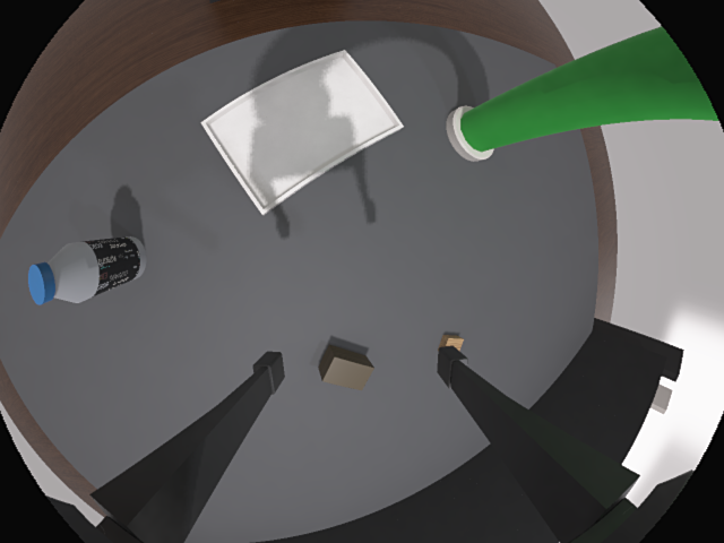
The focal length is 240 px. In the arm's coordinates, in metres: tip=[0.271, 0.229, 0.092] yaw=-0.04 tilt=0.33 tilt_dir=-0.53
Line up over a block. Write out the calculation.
Block: pixel (345, 368)
Going straight down, the gripper lands at: (316, 289)
Gap right in the image ≈ 0.022 m
Gap up in the image ≈ -0.093 m
Image right, in the arm's axes = (cos(yaw), sin(yaw)) = (cos(-0.04), sin(-0.04)) = (0.999, -0.040)
Image up, in the arm's axes = (-sin(yaw), cos(yaw)) = (0.040, 0.999)
Move = gap right × image right + gap up × image up = 0.022 × (0.999, -0.040) + (-0.093) × (0.040, 0.999) = (0.018, -0.094) m
Target = tip + move = (0.271, 0.229) + (0.018, -0.094) = (0.289, 0.135) m
Distance to move = √(0.018² + (-0.094)²) = 0.096 m
Already lined up (within 0.02 m)? 0.096 ≥ 0.02, so no
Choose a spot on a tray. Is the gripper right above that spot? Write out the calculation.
Tray: pixel (300, 127)
Going straight down, the gripper lands at: (316, 289)
Gap right in the image ≈ -0.015 m
Gap up in the image ≈ 0.194 m
Image right, in the arm's axes = (cos(yaw), sin(yaw)) = (cos(-0.04), sin(-0.04)) = (0.999, -0.040)
Image up, in the arm's axes = (-sin(yaw), cos(yaw)) = (0.040, 0.999)
Move = gap right × image right + gap up × image up = -0.015 × (0.999, -0.040) + 0.194 × (0.040, 0.999) = (-0.007, 0.194) m
Target = tip + move = (0.271, 0.229) + (-0.007, 0.194) = (0.264, 0.423) m
Distance to move = √((-0.007)² + 0.194²) = 0.194 m
Lined up (within 0.02 m)? 0.194 ≥ 0.02, so no
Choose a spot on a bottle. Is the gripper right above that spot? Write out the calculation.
Bottle: pixel (102, 269)
Going straight down, the gripper lands at: (316, 289)
Gap right in the image ≈ -0.214 m
Gap up in the image ≈ 0.055 m
Image right, in the arm's axes = (cos(yaw), sin(yaw)) = (cos(-0.04), sin(-0.04)) = (0.999, -0.040)
Image up, in the arm's axes = (-sin(yaw), cos(yaw)) = (0.040, 0.999)
Move = gap right × image right + gap up × image up = -0.214 × (0.999, -0.040) + 0.055 × (0.040, 0.999) = (-0.212, 0.064) m
Target = tip + move = (0.271, 0.229) + (-0.212, 0.064) = (0.059, 0.293) m
Distance to move = √((-0.212)² + 0.064²) = 0.221 m
Lined up (within 0.02 m)? 0.221 ≥ 0.02, so no
